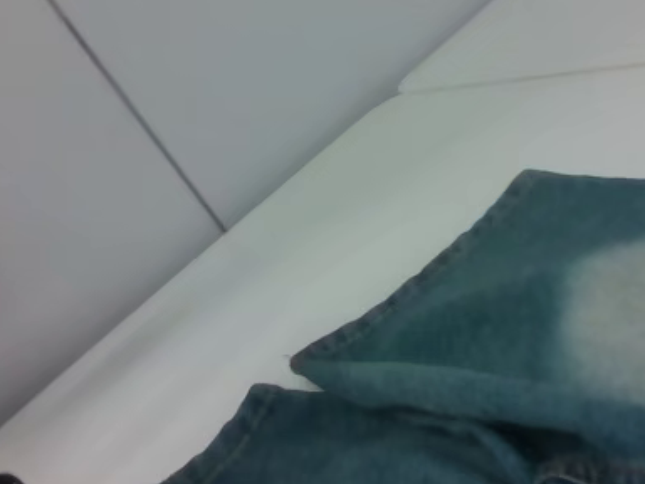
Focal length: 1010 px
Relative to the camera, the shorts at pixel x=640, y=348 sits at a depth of 40.9 centimetres.
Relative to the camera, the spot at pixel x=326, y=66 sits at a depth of 92.0 centimetres.
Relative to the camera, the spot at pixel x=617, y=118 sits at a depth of 60.4 centimetres.
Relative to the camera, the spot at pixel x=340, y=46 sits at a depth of 92.3 centimetres.
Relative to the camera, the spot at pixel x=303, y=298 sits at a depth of 66.3 centimetres.
